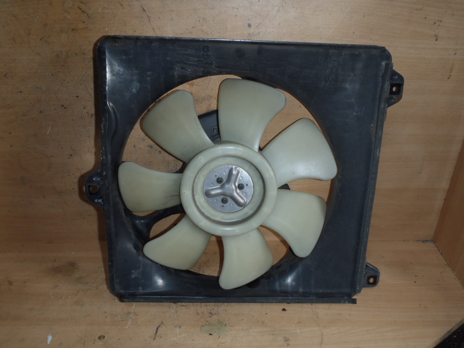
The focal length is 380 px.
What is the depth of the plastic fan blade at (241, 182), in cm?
56.7
